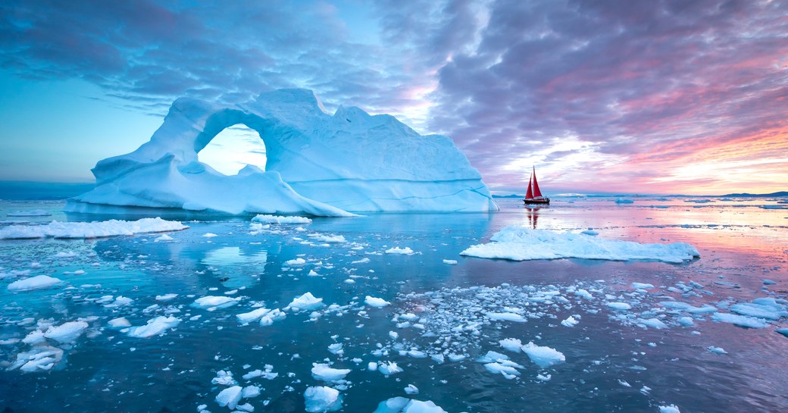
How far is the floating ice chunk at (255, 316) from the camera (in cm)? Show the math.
Edges: (237, 320), (270, 310)
Real size ≈ 38.0 cm
Size in pixels = √((270 - 237)² + (320 - 310)²) = 34 px
Focal length ≈ 360 px
Distance from the camera = focal length × real size / size in pixels = 360 × 38.0 / 34 = 402.4 cm
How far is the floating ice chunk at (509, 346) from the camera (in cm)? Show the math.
Edges: (499, 341), (522, 347)
Real size ≈ 21.1 cm
Size in pixels = √((522 - 499)² + (347 - 341)²) = 24 px
Distance from the camera = focal length × real size / size in pixels = 360 × 21.1 / 24 = 316.5 cm
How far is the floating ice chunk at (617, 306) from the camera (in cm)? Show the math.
Edges: (606, 305), (631, 306)
Real size ≈ 29.8 cm
Size in pixels = √((631 - 606)² + (306 - 305)²) = 25 px
Distance from the camera = focal length × real size / size in pixels = 360 × 29.8 / 25 = 429.1 cm
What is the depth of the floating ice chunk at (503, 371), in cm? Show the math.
Edges: (484, 364), (518, 375)
Real size ≈ 27.6 cm
Size in pixels = √((518 - 484)² + (375 - 364)²) = 36 px
Distance from the camera = focal length × real size / size in pixels = 360 × 27.6 / 36 = 276.0 cm
